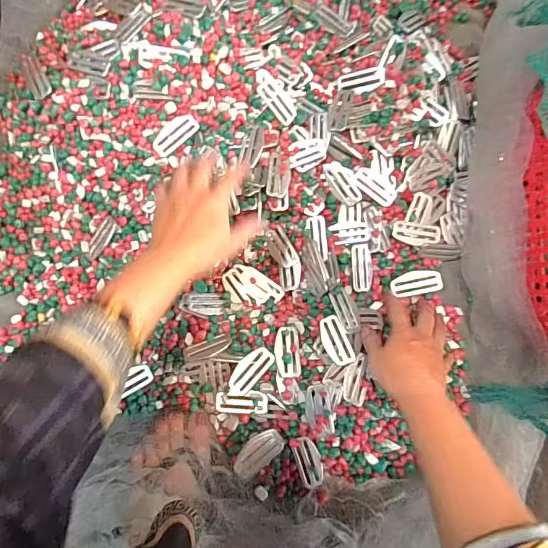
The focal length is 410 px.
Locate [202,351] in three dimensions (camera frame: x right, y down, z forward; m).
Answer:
(-0.086, 0.093, 0.489)

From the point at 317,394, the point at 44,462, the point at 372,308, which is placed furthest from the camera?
the point at 372,308

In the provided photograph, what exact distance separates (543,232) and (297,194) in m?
0.281

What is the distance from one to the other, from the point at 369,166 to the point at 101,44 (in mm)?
377

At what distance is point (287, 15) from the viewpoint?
1.847 ft

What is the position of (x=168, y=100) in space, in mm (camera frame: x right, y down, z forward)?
(-129, -213, 498)

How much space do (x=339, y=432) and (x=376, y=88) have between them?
0.425 m

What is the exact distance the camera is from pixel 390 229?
1.760 ft

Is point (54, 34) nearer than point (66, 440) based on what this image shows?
No

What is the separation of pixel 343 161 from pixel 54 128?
36.6cm

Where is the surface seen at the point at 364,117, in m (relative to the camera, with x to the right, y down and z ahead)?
(0.114, -0.198, 0.524)

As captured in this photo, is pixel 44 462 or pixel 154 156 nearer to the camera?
pixel 44 462

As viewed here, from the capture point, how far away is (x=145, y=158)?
48.9 centimetres

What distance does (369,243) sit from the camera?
1.719 feet

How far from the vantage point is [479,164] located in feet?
1.716

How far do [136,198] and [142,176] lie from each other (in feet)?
0.089

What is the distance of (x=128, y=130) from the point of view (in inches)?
19.48

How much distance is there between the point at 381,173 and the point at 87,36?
0.418 meters

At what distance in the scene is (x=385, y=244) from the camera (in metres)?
0.531

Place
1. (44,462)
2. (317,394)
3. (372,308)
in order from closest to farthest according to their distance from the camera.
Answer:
(44,462), (317,394), (372,308)

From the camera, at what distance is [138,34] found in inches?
20.11

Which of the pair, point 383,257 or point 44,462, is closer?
point 44,462

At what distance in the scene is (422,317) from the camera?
48.2 cm
